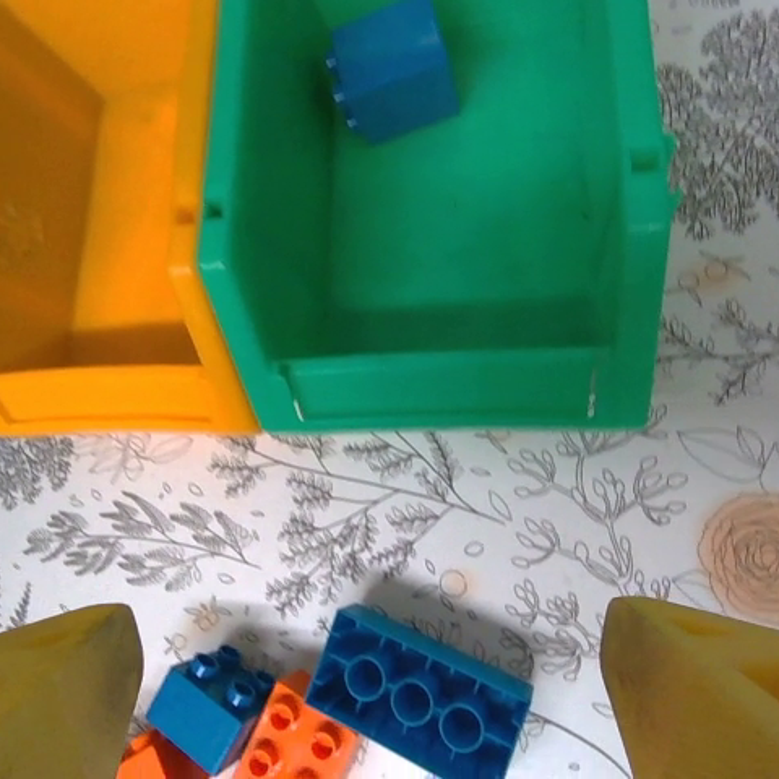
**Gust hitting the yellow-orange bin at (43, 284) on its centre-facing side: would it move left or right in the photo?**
left

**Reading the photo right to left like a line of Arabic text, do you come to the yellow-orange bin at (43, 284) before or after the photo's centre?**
after

